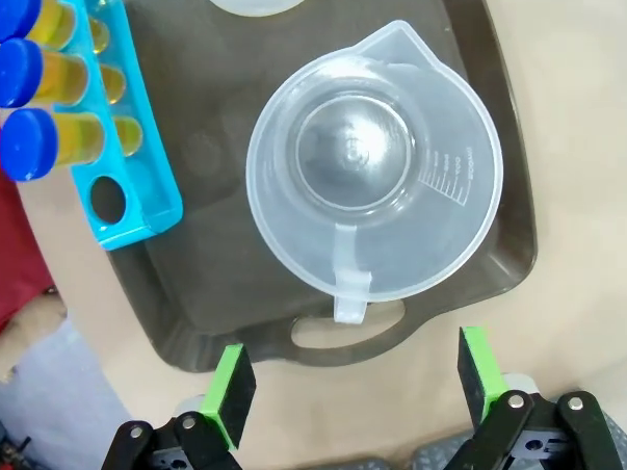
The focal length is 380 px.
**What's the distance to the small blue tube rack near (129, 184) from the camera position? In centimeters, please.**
~19.2 centimeters

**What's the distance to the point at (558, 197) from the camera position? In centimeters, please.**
~25.0 centimeters

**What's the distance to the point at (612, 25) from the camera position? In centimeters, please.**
~20.5 centimeters

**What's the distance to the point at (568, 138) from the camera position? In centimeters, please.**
~23.7 centimeters

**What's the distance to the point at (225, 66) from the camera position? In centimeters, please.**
~22.5 centimeters

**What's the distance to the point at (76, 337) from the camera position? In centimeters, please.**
~138.1 centimeters

